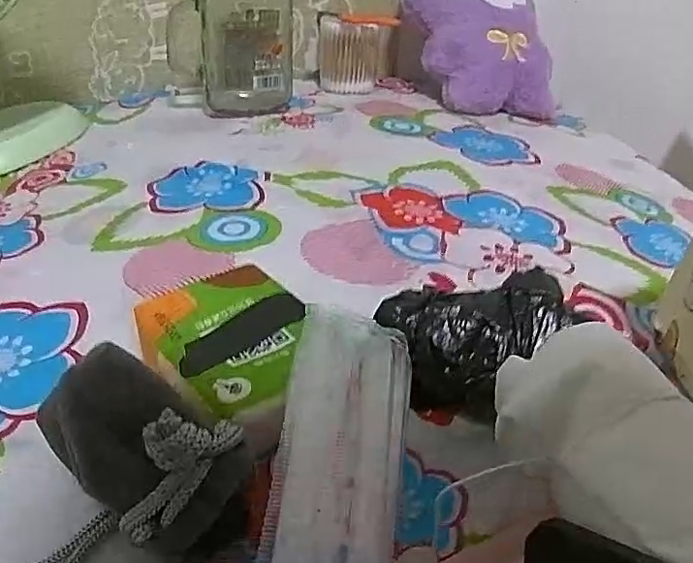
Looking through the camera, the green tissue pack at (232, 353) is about 18.9 cm away.
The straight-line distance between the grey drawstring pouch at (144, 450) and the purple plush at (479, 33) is 51.3 cm.
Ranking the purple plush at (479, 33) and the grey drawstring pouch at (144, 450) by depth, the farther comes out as the purple plush.
